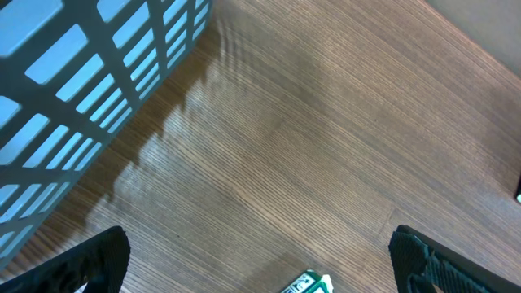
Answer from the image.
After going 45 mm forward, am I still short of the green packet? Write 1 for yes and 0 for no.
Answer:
1
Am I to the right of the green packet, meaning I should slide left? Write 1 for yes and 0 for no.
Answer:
0
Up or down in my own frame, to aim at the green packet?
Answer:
Down.
